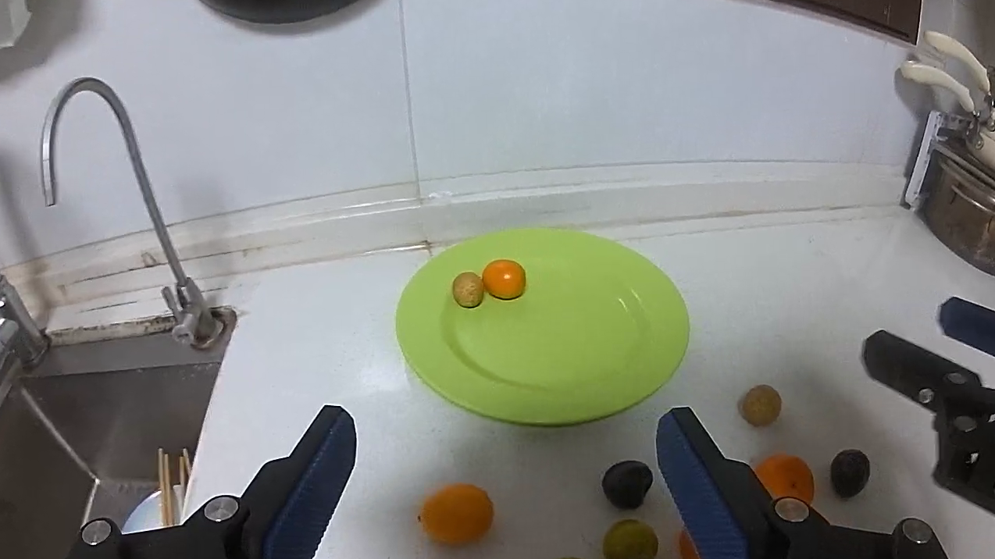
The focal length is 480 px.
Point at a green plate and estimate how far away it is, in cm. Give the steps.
Pixel: (596, 333)
Endpoints: (396, 327), (688, 327)
Size in the image = 688 - 396 = 292 px
Physical size ~ 21.4 cm
Distance = focal length * physical size / size in the image = 480 * 21.4 / 292 = 35.2 cm
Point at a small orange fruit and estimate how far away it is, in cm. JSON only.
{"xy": [457, 513], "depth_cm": 21.9}
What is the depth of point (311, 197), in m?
0.428
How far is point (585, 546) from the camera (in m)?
0.227
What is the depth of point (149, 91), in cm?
32.4
